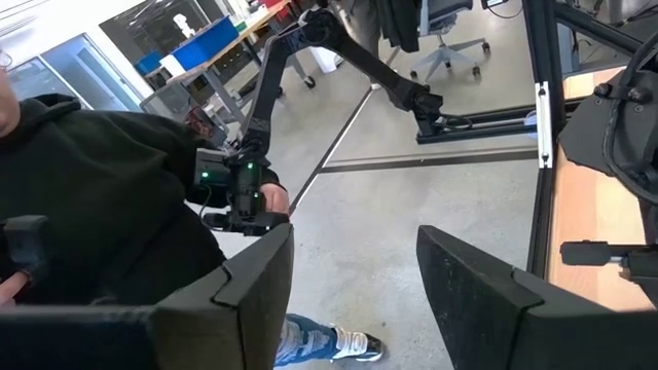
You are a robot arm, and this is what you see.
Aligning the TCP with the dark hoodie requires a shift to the left.
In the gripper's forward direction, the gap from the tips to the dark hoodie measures 12.3 inches.
